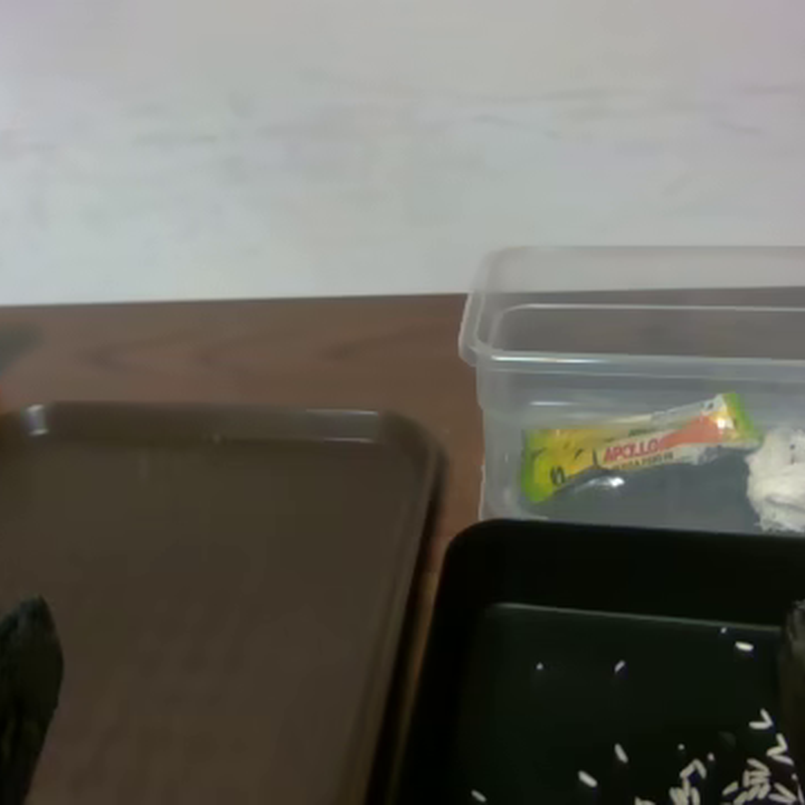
> What's the left-right separation from the fingertips to the snack wrapper at (x=685, y=434), in m?
Right: 0.133 metres.
> gripper pushed 0.6 metres where it points... still short of the snack wrapper at (x=685, y=434)? Write 1 for yes and 0 for no.
0
